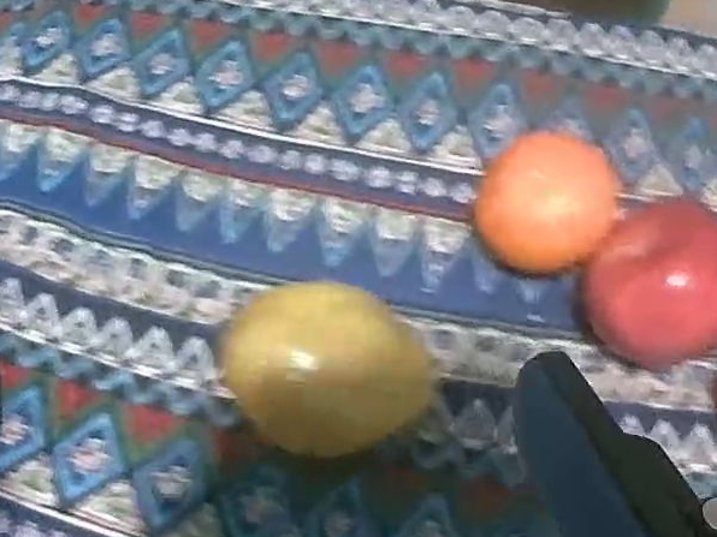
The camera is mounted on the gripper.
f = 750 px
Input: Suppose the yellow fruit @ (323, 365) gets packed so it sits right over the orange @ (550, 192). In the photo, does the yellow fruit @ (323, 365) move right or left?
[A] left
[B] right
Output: B
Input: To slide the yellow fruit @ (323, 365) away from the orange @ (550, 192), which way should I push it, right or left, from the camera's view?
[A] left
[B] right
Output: A
